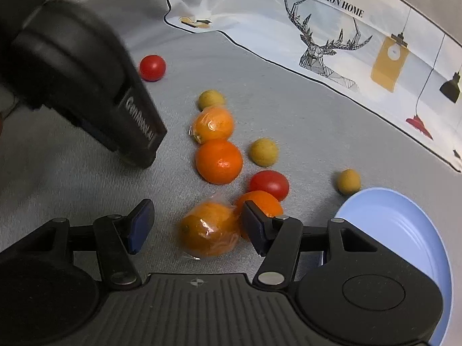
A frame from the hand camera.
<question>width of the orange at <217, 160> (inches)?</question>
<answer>About 1.5 in, judging by the image.</answer>
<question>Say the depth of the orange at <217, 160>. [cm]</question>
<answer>19.8 cm or so.</answer>
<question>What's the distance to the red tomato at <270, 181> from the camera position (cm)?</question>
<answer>The camera is 19.7 cm from the red tomato at <270, 181>.</answer>
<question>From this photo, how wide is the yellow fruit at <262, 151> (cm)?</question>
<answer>My estimate is 2.6 cm.</answer>
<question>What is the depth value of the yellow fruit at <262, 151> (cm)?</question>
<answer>Roughly 22.4 cm.</answer>
